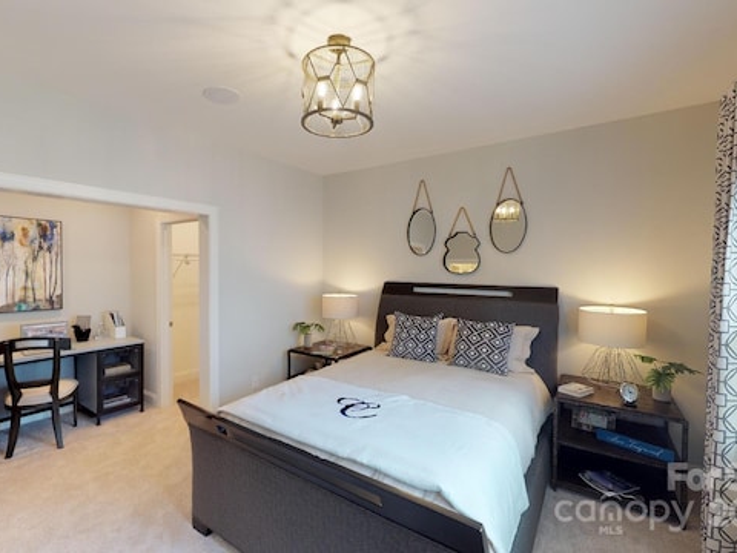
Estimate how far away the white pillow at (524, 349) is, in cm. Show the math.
Edges: (526, 325), (519, 373)
Real size ≈ 38.2 cm
Size in the image = √((526 − 519)² + (373 − 325)²) = 49 px
Focal length ≈ 380 px
Depth = focal length × real size / size in the image = 380 × 38.2 / 49 = 296.2 cm
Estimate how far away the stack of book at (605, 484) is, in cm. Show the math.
Edges: (580, 472), (634, 498)
Real size ≈ 38.6 cm
Size in the image = √((634 − 580)² + (498 − 472)²) = 60 px
Depth = focal length × real size / size in the image = 380 × 38.6 / 60 = 244.5 cm
